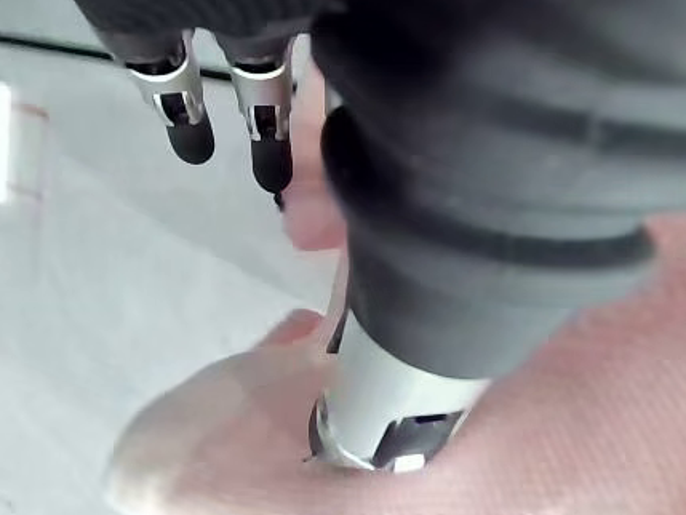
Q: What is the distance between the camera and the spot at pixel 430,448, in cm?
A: 8.9 centimeters.
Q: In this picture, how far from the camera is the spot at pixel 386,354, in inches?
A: 2.9 inches.
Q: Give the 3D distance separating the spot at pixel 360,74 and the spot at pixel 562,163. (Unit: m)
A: 0.024 meters.
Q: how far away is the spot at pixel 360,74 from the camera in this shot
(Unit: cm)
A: 5.5 centimeters.
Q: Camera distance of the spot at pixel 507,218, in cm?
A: 5.6 centimeters.
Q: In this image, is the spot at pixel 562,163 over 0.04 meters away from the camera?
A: Yes.
